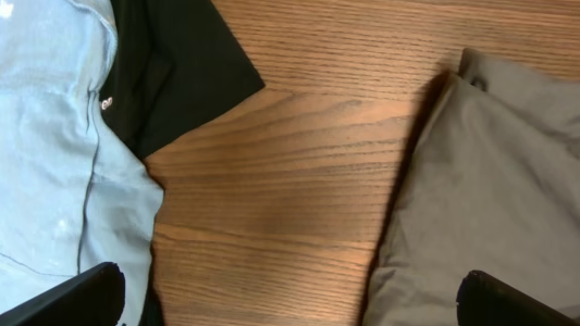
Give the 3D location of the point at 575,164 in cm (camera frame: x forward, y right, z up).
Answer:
(28.6, 23.6, -0.1)

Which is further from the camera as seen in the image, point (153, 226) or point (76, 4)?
point (153, 226)

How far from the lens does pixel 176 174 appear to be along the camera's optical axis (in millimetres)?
303

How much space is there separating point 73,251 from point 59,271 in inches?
0.85

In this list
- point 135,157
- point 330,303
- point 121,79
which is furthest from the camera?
point 330,303

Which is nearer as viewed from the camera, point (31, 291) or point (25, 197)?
point (25, 197)

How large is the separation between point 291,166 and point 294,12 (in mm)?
127

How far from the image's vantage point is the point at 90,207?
28.0 centimetres

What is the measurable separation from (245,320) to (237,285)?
0.106 ft

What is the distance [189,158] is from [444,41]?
231mm

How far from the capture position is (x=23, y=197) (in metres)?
0.28

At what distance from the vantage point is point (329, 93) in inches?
11.45

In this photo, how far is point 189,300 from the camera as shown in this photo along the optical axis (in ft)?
1.03

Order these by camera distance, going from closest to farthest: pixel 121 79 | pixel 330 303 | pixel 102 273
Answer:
pixel 102 273
pixel 121 79
pixel 330 303

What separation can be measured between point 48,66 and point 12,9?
0.05 m

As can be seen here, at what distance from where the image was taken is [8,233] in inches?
11.20

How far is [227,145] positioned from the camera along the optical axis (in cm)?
29.9

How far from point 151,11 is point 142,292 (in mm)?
231

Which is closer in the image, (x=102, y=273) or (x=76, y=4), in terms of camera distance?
(x=102, y=273)

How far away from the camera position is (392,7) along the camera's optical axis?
0.28 metres

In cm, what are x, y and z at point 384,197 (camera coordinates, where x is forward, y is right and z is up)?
(29.6, 8.0, -2.9)

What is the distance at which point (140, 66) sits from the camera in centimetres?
27.3

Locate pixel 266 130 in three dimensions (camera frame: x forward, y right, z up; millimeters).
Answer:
(296, -20, 27)
